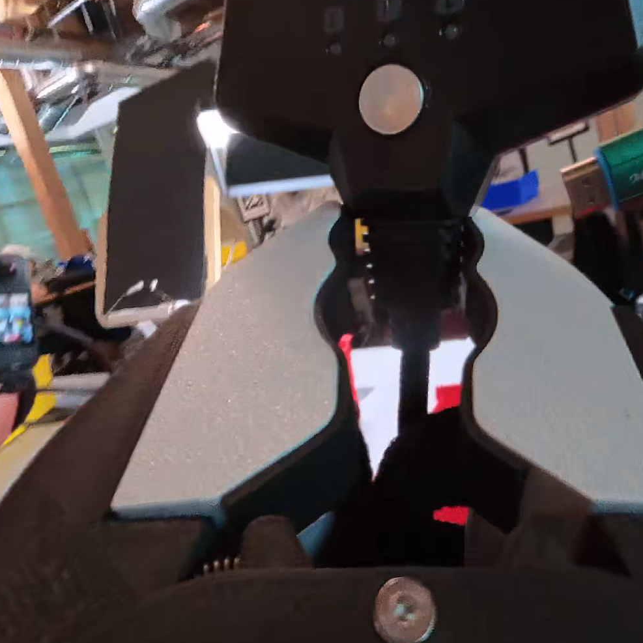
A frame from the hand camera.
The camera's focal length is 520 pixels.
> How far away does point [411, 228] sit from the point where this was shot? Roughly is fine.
11 cm
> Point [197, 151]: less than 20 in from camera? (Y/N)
N
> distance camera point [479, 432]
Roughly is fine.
7 cm
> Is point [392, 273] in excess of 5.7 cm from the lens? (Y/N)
Y
